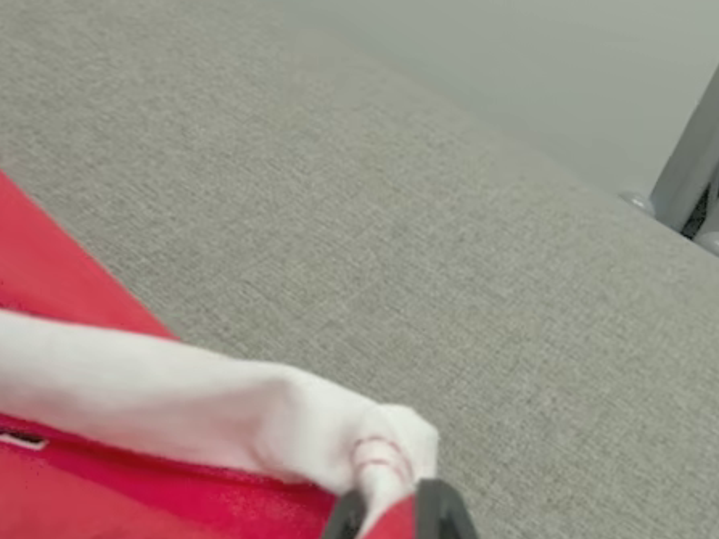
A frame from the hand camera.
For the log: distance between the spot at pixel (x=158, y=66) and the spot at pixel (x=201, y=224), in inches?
approximately 4.0 inches
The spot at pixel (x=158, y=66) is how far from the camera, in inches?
approximately 12.7 inches
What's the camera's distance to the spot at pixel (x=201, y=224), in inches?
approximately 9.8 inches
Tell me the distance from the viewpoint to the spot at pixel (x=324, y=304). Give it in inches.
approximately 9.2 inches
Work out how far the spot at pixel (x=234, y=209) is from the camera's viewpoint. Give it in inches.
approximately 10.2 inches
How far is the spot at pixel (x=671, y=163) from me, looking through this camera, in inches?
approximately 22.8 inches
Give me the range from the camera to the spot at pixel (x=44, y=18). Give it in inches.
approximately 13.2 inches
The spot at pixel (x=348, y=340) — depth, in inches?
approximately 8.9 inches
